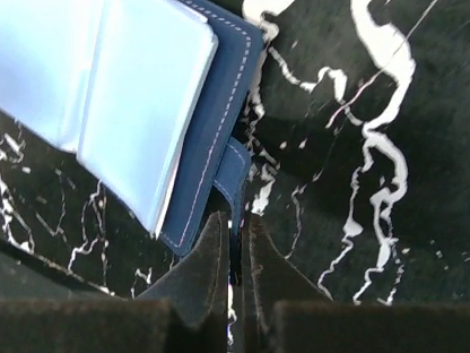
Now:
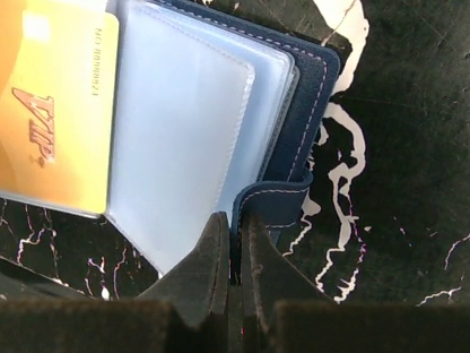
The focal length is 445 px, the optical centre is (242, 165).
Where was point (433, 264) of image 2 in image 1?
[468, 287]
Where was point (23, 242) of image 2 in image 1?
[75, 251]
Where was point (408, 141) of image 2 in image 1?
[447, 171]
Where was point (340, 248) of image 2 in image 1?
[379, 268]
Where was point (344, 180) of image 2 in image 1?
[385, 204]
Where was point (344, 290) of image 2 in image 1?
hidden
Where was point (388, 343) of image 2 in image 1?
on the gripper
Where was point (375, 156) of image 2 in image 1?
[416, 183]
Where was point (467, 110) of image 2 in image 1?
out of view
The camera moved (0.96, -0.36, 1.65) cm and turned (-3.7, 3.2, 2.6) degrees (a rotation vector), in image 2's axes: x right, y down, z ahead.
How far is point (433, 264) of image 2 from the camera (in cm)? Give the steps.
In image 1: (468, 287)
Lens distortion: small
With the camera's turn undone = (468, 287) rotated by (3.7, -3.2, -2.6) degrees = (439, 245)
Shift in y = 245 − 264 = -19 px
Pixels from centre = 245 − 165 = 80 px
Depth = (focal length × move down − pixels from centre × move ahead) ÷ shift = (445 × (-0.36) − 80 × 1.65) ÷ (-19) = (-160.2 − 132) ÷ (-19) = -292.2 ÷ (-19) = 15.4 cm
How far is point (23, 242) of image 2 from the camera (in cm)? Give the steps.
In image 1: (75, 251)
Lens distortion: small
With the camera's turn undone = (75, 251) rotated by (3.7, -3.2, -2.6) degrees = (52, 231)
Shift in x = 52 − 23 = 29 px
Pixels from centre = 52 − 242 = -190 px
Depth = (focal length × move right − pixels from centre × move ahead) ÷ shift = (445 × 0.96 − (-190) × 1.65) ÷ 29 = (427.2 − (-313.5)) ÷ 29 = 740.7 ÷ 29 = 25.5 cm
